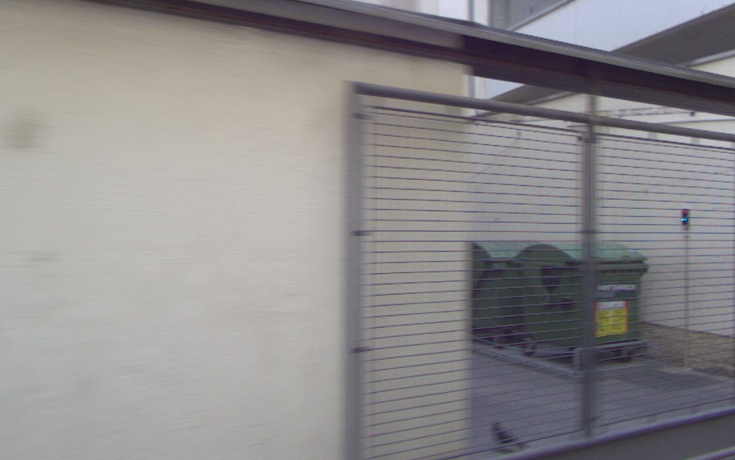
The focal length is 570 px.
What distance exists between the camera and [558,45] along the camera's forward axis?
10.4 ft

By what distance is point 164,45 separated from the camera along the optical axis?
2068mm

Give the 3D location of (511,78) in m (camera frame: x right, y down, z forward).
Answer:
(0.76, -0.78, 3.16)

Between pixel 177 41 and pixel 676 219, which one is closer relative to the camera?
pixel 177 41

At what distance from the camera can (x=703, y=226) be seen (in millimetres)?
7340

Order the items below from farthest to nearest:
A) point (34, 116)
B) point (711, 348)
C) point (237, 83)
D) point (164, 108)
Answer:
1. point (711, 348)
2. point (237, 83)
3. point (164, 108)
4. point (34, 116)

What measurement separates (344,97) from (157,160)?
82 centimetres

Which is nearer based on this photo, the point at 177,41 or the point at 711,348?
the point at 177,41

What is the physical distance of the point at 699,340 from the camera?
24.3ft

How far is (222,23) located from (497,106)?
4.48ft

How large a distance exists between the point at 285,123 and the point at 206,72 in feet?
1.26

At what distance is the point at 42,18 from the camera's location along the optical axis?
186cm

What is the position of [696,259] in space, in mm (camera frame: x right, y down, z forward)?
(3902, 334, 7419)

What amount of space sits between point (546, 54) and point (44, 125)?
244 centimetres

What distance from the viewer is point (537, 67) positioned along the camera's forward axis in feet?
10.0

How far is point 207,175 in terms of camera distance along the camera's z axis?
220cm

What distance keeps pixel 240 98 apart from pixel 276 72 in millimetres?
190

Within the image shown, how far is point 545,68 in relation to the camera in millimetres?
3127

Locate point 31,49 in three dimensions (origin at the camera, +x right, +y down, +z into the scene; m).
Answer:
(-1.15, -0.60, 1.85)

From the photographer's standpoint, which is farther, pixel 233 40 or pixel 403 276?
pixel 403 276

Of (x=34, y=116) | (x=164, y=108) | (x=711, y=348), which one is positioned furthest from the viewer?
(x=711, y=348)

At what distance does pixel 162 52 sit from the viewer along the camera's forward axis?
6.88 feet

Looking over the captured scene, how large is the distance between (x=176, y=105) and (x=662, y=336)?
24.3ft
